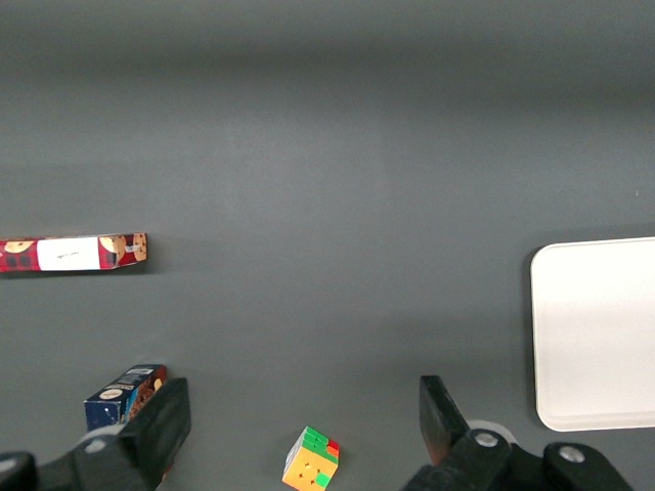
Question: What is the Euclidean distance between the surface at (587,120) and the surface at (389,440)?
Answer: 528 millimeters

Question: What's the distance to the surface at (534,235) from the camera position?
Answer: 550 millimeters

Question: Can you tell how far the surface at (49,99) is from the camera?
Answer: 556 millimeters

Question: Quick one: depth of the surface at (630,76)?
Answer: 533 millimeters

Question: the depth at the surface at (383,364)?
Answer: 568 millimeters

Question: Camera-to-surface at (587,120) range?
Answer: 538 millimeters

